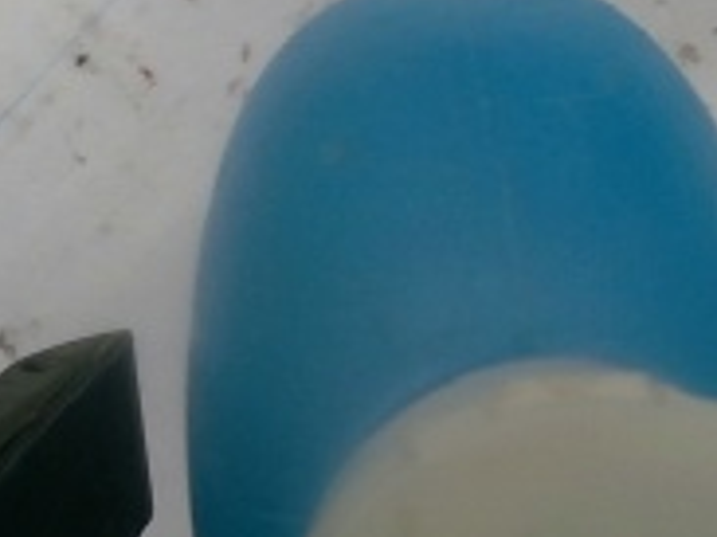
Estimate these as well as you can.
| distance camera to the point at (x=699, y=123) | 218 mm. |
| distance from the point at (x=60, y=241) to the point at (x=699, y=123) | 169 mm. |
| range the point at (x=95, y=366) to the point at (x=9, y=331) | 153 mm. |
